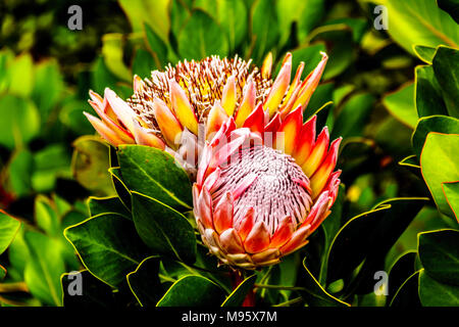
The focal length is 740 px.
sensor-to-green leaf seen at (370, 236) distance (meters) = 0.565
